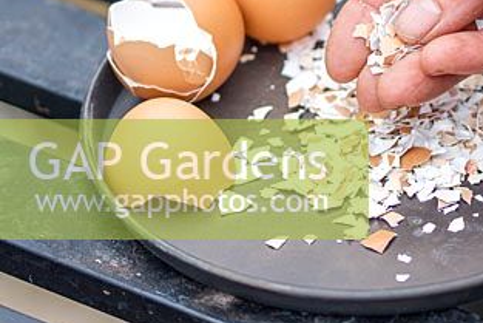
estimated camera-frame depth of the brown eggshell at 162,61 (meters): 0.906
